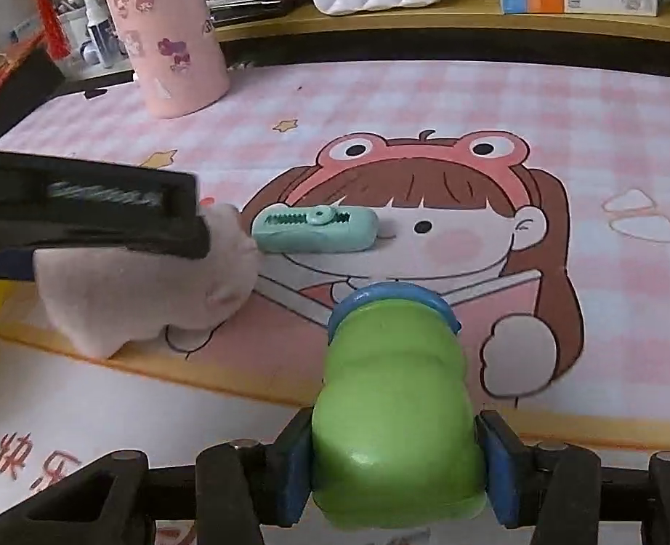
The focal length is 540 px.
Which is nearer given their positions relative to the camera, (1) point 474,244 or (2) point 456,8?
(1) point 474,244

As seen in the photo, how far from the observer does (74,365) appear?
0.913 ft

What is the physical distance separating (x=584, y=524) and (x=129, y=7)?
0.51 meters

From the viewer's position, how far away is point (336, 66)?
504 mm

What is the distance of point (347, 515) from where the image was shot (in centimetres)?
11.4

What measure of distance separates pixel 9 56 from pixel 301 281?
2.348ft

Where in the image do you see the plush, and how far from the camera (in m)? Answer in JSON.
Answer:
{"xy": [145, 282], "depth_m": 0.226}

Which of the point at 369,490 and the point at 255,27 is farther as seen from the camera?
the point at 255,27

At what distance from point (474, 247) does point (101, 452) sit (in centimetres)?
21.5

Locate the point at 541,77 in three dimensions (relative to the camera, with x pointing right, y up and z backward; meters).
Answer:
(0.170, 0.167, -0.413)

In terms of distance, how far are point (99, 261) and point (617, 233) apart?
10.11 inches

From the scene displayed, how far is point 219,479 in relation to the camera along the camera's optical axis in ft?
0.27

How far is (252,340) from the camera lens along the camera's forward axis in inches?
10.36

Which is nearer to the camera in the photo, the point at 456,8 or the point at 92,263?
the point at 92,263

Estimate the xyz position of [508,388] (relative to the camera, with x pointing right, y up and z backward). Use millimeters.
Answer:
(71, -48, -212)

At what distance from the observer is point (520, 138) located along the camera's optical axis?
0.35m

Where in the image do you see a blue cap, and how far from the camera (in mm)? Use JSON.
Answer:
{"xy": [393, 293], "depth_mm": 154}

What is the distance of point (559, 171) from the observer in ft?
1.02

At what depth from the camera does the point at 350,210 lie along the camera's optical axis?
0.977 feet
